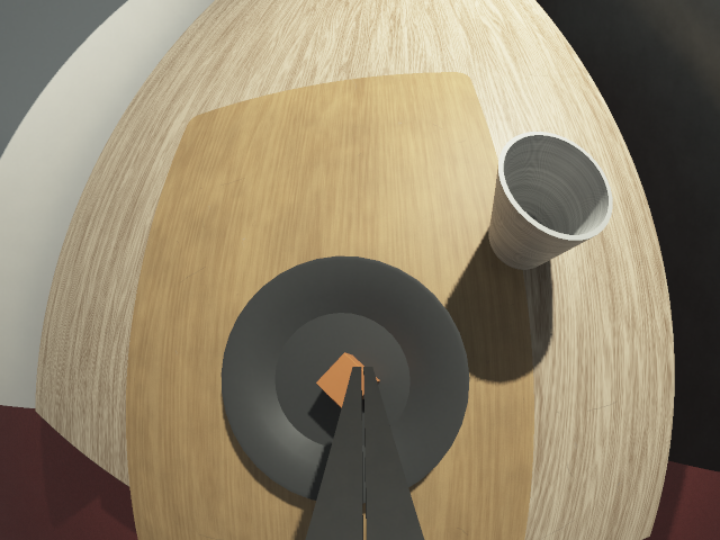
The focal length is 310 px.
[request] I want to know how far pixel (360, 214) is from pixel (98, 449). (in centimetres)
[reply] 37.2
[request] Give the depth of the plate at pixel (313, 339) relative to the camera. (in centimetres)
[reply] 21.1
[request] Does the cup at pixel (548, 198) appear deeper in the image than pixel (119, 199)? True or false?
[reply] False
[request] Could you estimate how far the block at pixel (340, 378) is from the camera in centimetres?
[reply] 17.4
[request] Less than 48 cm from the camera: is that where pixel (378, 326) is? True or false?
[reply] True
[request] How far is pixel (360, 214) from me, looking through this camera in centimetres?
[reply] 24.1
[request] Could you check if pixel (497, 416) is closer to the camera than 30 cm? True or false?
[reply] True
